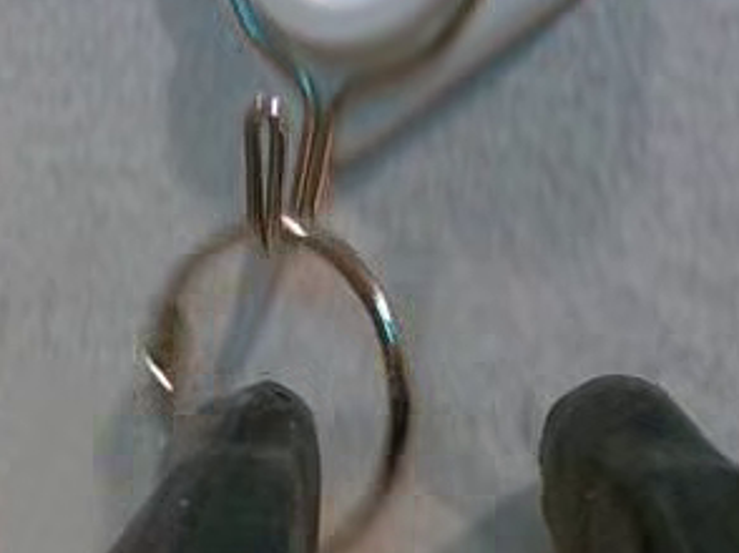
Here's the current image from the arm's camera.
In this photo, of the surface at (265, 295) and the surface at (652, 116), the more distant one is the surface at (265, 295).
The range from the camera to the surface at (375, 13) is 11.8 cm.
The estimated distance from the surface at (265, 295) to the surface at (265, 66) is 2.8 cm.
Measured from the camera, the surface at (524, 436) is 11.5 cm away.
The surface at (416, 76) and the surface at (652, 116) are 2.7 cm apart.
